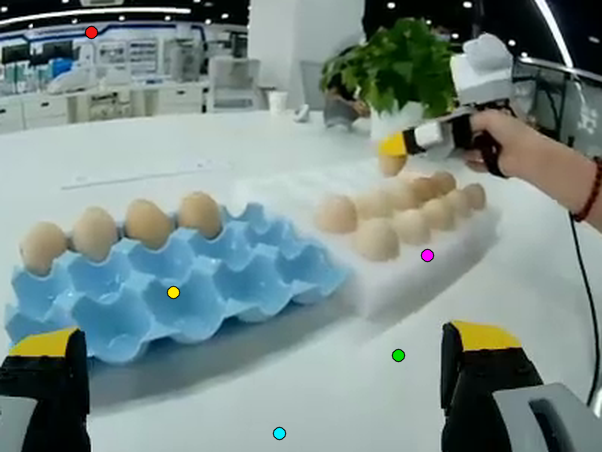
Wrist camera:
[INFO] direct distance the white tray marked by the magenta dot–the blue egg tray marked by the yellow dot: 21 cm
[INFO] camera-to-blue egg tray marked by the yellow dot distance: 19 cm
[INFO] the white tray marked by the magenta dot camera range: 26 cm
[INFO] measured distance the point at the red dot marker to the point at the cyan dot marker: 693 cm
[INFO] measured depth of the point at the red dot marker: 430 cm
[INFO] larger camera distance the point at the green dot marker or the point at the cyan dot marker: the point at the green dot marker
